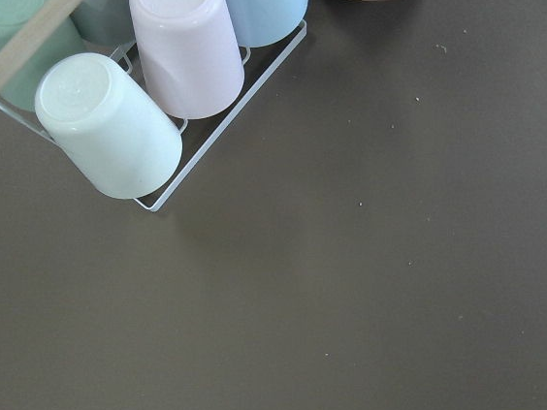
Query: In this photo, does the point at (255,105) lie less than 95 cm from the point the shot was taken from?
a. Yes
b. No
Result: a.
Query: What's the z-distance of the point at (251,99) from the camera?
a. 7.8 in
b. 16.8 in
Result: b.
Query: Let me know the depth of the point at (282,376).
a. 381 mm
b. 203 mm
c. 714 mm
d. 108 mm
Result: a.
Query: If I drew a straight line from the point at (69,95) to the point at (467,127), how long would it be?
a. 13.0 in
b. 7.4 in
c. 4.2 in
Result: a.
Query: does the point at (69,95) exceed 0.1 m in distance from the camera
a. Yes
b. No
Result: a.
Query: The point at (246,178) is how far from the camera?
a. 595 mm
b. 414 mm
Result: b.
